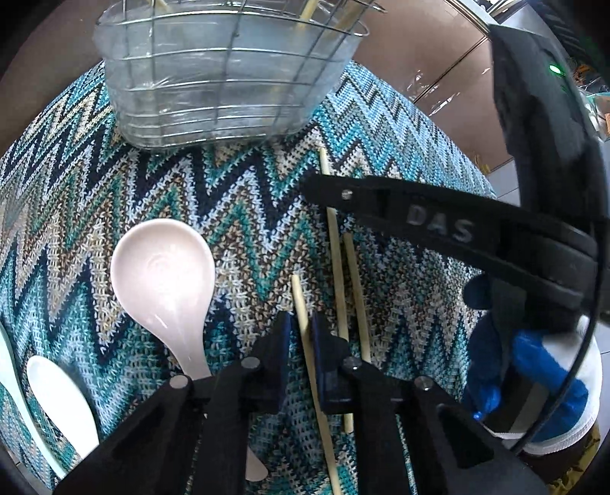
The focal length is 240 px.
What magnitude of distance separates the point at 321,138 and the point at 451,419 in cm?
19.1

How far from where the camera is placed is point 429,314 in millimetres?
162

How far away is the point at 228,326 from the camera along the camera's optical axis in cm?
11.1

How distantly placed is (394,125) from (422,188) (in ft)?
0.726

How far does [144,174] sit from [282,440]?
17.5cm

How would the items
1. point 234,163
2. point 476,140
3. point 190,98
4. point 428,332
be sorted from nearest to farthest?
1. point 190,98
2. point 234,163
3. point 428,332
4. point 476,140

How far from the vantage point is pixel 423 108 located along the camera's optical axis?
71.9cm

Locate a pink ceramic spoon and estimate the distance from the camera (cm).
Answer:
(164, 274), 9.2 cm

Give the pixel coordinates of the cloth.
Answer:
(95, 198)

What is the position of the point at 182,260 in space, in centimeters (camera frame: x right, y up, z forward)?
(-5.3, -0.2, 9.5)

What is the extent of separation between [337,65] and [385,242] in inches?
4.87

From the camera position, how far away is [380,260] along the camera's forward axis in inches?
6.20

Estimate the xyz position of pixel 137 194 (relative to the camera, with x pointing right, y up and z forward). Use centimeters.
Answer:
(-9.5, 3.6, 10.8)

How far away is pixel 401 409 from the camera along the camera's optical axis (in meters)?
0.065

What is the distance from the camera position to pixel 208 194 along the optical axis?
0.408ft

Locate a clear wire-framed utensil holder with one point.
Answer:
(221, 76)

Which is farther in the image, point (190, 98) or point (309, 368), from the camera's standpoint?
point (309, 368)

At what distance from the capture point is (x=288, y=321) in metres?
0.114

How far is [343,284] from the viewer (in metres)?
0.139

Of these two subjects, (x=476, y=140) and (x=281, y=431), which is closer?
(x=281, y=431)
